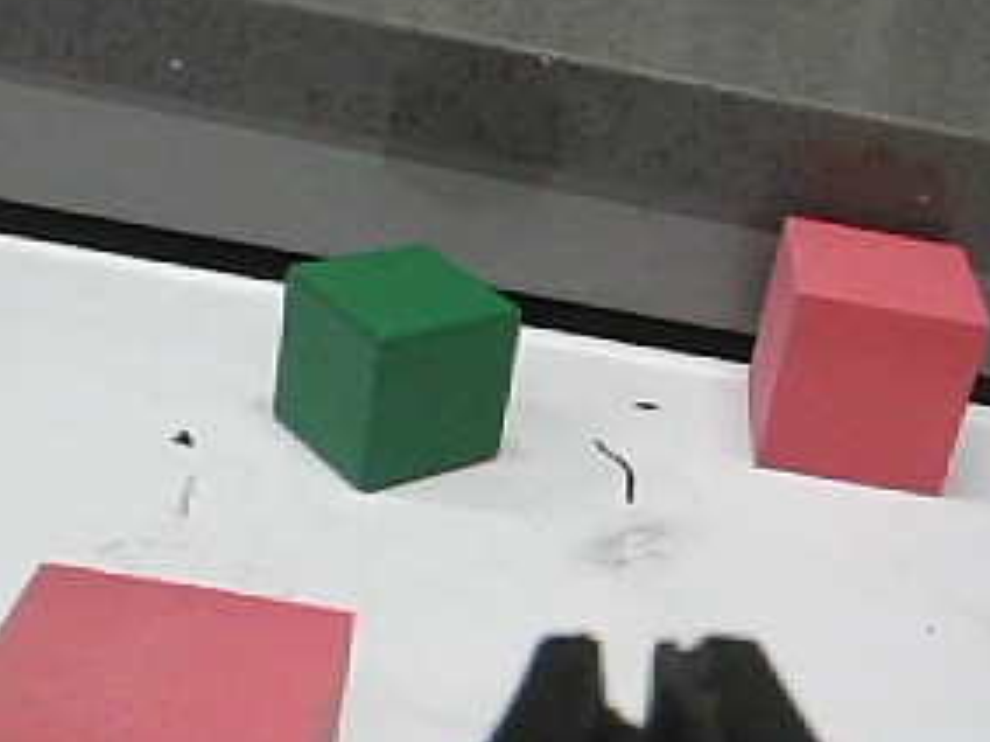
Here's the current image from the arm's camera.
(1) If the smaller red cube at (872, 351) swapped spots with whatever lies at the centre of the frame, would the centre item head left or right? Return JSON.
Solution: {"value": "right"}
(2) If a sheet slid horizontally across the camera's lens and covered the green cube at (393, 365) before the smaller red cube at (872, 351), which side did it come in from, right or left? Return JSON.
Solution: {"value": "left"}
